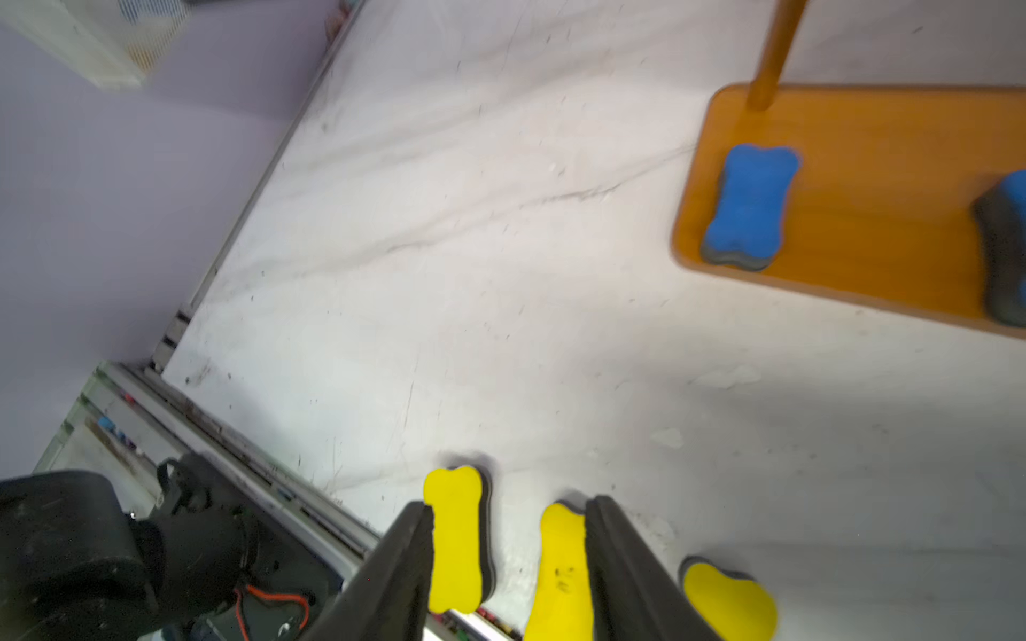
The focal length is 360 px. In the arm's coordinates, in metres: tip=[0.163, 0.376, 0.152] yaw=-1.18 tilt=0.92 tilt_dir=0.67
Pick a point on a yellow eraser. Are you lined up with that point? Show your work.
Yellow eraser: pixel (454, 488)
Where the gripper would land if lowered vertically: (588, 497)
Error right in the picture ≈ -0.080 m
Error up in the picture ≈ 0.004 m
Picture right, in the arm's axes = (cos(yaw), sin(yaw)) = (cos(-1.18), sin(-1.18)) = (0.381, -0.925)
Picture up, in the arm's axes = (-sin(yaw), cos(yaw)) = (0.925, 0.381)
Move = error right · picture right + error up · picture up = -0.080 · (0.381, -0.925) + 0.004 · (0.925, 0.381) = (-0.027, 0.076) m
New position = tip + move = (0.163, 0.376) + (-0.027, 0.076) = (0.136, 0.452) m
Distance to move = √((-0.027)² + 0.076²) = 0.081 m
Lined up (within 0.02 m)? 0.081 ≥ 0.02, so no
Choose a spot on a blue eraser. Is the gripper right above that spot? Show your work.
Blue eraser: pixel (743, 241)
Where the gripper would land if lowered vertically: (588, 497)
Error right in the picture ≈ 0.101 m
Error up in the picture ≈ 0.124 m
Picture right, in the arm's axes = (cos(yaw), sin(yaw)) = (cos(-1.18), sin(-1.18)) = (0.381, -0.925)
Picture up, in the arm's axes = (-sin(yaw), cos(yaw)) = (0.925, 0.381)
Move = error right · picture right + error up · picture up = 0.101 · (0.381, -0.925) + 0.124 · (0.925, 0.381) = (0.153, -0.046) m
New position = tip + move = (0.163, 0.376) + (0.153, -0.046) = (0.316, 0.330) m
Distance to move = √(0.153² + (-0.046)²) = 0.160 m
Lined up (within 0.02 m)? 0.160 ≥ 0.02, so no
